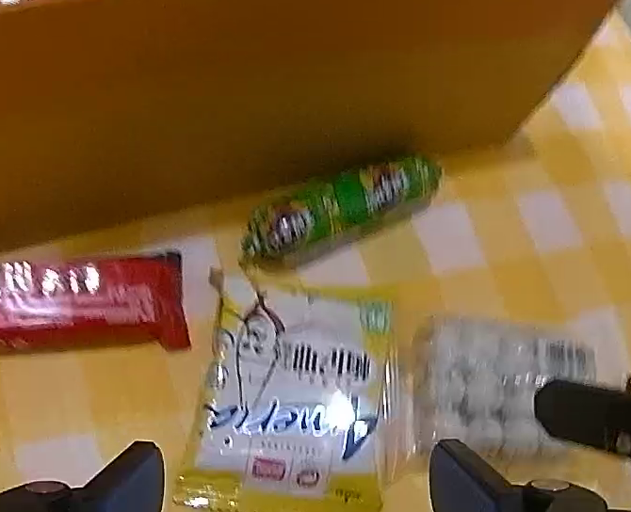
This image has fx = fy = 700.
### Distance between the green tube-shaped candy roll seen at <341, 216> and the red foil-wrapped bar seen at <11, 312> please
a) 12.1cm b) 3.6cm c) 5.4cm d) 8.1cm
a

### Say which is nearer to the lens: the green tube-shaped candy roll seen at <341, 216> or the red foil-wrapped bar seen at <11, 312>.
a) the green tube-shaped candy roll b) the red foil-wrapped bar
b

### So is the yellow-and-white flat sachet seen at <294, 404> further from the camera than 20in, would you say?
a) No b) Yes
a

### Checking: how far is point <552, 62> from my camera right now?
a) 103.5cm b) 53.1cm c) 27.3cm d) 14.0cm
c

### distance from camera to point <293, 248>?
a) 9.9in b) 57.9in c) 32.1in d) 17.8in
a

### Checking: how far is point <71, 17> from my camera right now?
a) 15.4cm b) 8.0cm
a

